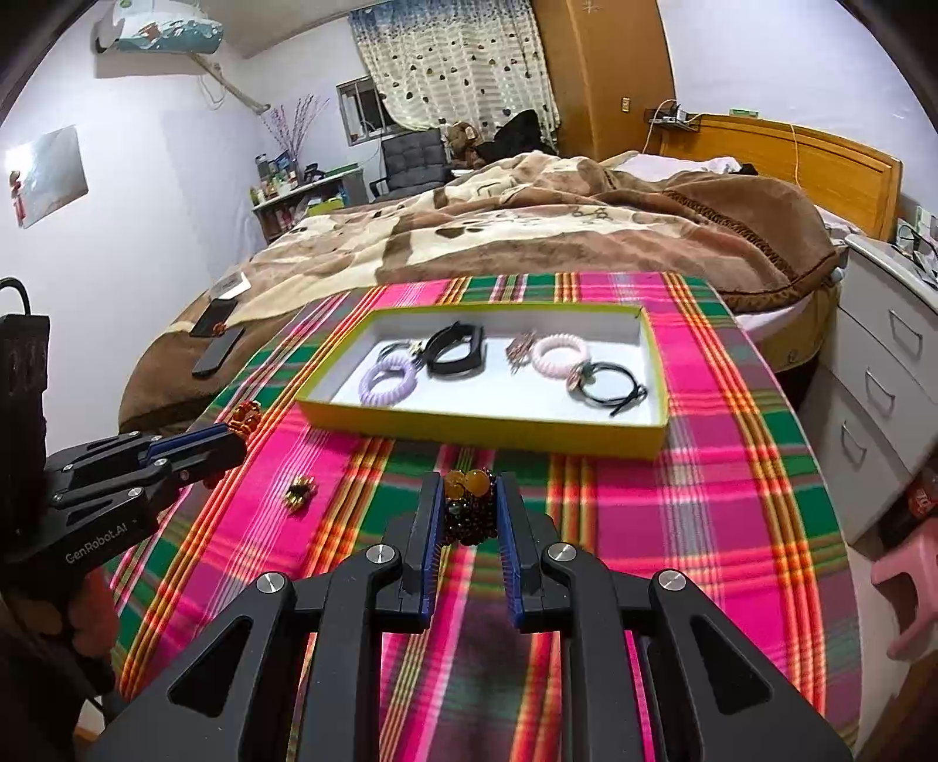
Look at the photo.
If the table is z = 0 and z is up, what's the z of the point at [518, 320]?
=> Its height is 0.6 inches.
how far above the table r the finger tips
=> The tips are 3.1 inches up.
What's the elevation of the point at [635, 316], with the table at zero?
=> Its height is 0.9 inches.
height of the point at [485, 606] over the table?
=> Its height is 0.0 inches.
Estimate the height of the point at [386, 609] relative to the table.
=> Its height is 4.7 inches.
